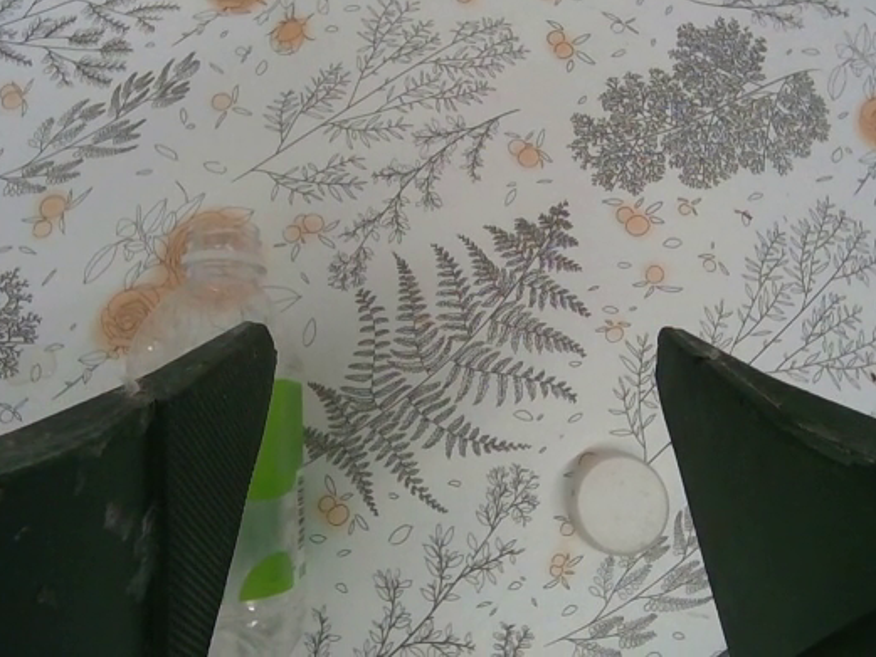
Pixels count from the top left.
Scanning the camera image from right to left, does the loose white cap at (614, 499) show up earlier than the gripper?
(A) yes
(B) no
A
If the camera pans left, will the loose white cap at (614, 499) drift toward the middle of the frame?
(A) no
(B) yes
A
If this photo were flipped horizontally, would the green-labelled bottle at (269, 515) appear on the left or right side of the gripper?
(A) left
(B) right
B
